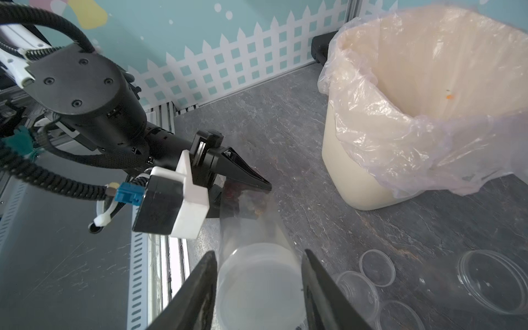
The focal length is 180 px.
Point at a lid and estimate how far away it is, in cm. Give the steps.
Pixel: (376, 266)
Edge pixels: (368, 278), (388, 256)
Apparent size = √((388 − 368)² + (278 − 256)²) = 30 px
Actual size ≈ 5.5 cm
Depth = focal length × actual size ÷ apparent size = 180 × 5.5 ÷ 30 = 33.0 cm
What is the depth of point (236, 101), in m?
0.643
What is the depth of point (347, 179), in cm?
34.8
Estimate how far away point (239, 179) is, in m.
0.214
